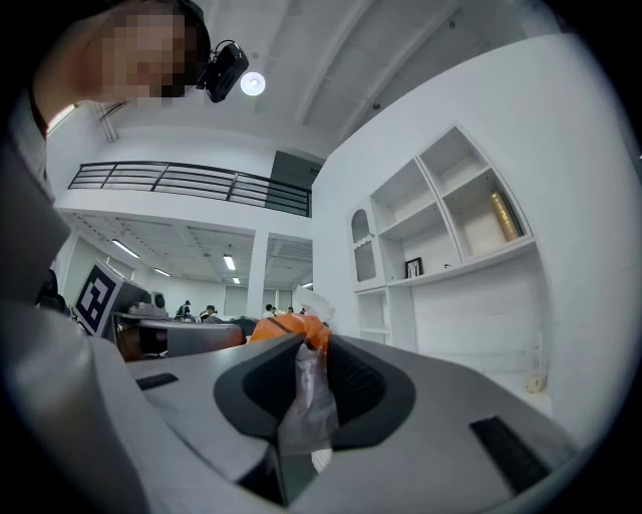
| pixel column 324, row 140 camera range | 3.67 metres |
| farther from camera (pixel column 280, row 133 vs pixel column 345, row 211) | pixel column 280, row 133 |
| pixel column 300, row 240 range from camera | 2.62 metres |
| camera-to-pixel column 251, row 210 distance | 2.33 metres |
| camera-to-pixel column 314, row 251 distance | 2.48 metres |
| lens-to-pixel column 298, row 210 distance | 3.09 metres |
